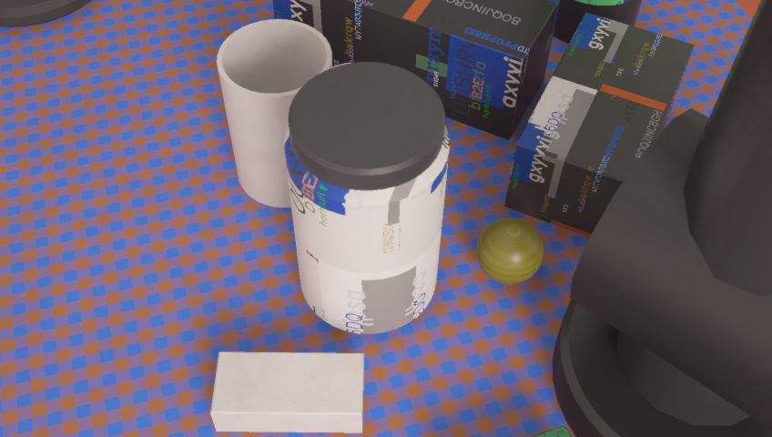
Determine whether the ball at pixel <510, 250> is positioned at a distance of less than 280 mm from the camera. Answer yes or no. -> no
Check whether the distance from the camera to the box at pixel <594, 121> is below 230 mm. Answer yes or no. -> no
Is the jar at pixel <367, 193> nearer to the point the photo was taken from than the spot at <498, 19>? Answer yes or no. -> yes
